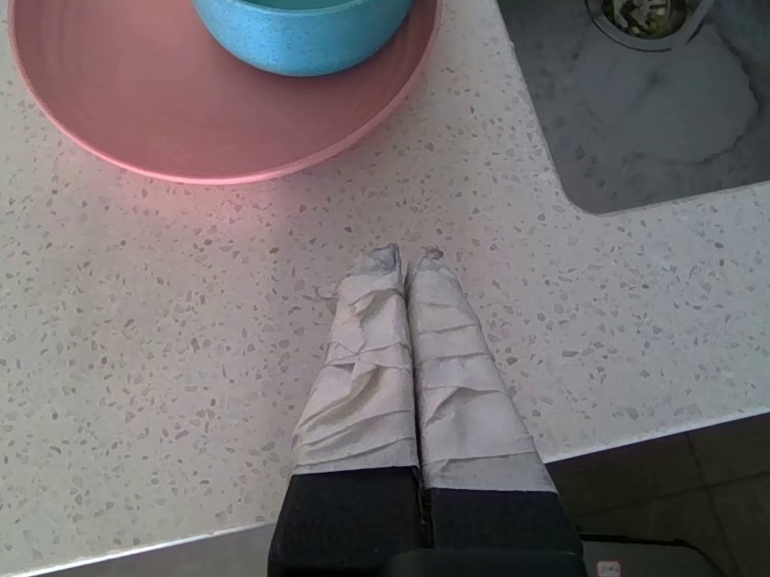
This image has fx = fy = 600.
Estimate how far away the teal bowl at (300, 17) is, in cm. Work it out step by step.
True span ≈ 9.4 cm
Opposite edges: (201, 17), (404, 17)
Span in the image = 404 - 201 = 203 px
Distance from the camera = focal length × true span / span in the image = 600 × 9.4 / 203 = 27.8 cm
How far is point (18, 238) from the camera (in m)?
0.278
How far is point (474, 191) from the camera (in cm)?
28.9
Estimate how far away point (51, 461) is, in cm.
25.0
